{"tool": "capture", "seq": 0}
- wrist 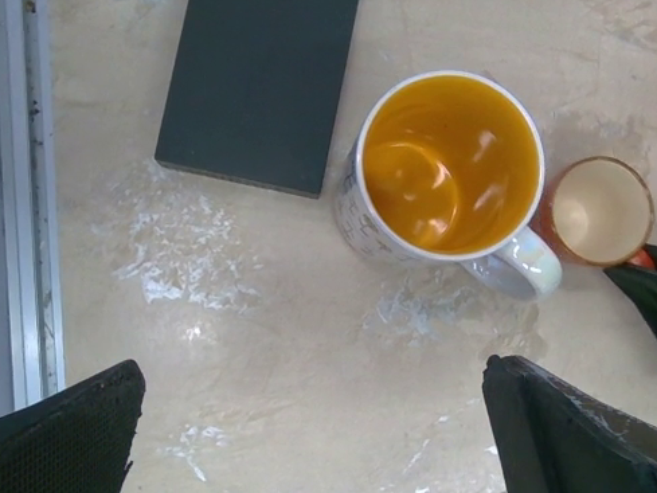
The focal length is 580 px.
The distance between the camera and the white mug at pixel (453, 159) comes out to 13.9 in.
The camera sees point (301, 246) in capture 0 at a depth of 14.6 in.
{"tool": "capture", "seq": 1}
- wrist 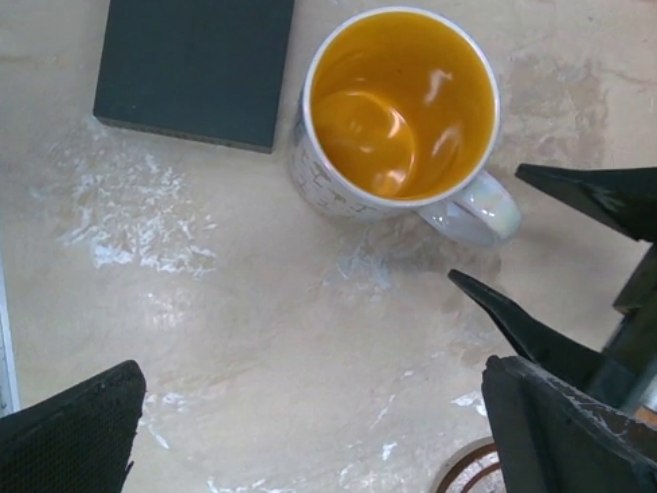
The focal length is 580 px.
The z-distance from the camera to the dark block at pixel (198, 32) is 13.1 in.
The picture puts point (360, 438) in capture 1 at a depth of 14.4 in.
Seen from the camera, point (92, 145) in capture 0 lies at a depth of 14.4 in.
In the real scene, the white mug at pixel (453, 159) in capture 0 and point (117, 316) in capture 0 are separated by 9.0 in, point to point.
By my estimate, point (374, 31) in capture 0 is 15.1 in from the camera.
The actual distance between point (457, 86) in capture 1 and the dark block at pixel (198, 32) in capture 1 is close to 6.0 in.
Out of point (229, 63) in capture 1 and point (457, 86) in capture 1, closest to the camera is point (457, 86) in capture 1.
